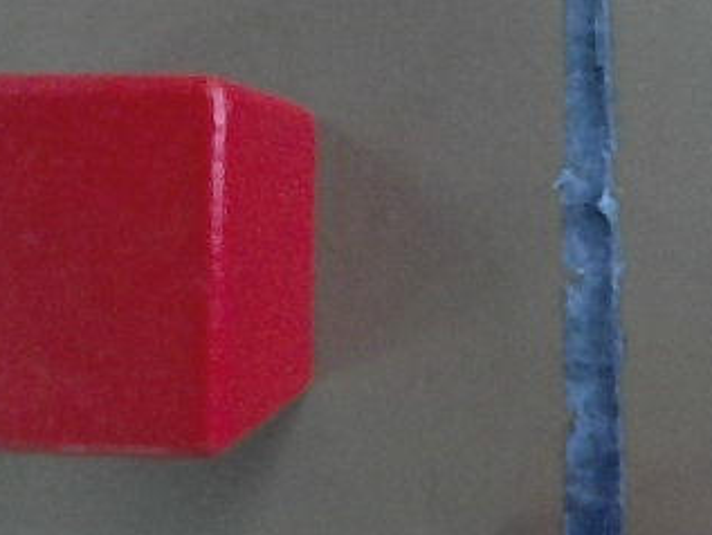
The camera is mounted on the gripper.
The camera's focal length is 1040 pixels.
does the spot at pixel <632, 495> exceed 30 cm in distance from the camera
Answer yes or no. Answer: No
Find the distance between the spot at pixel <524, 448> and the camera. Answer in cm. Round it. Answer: About 18 cm.
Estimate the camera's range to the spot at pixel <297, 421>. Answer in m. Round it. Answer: Its depth is about 0.19 m.
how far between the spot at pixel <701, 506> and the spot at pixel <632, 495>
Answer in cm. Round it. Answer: Looks like 1 cm.
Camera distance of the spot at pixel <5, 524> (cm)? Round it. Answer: It's about 20 cm away.
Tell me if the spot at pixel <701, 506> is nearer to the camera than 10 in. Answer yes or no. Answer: Yes
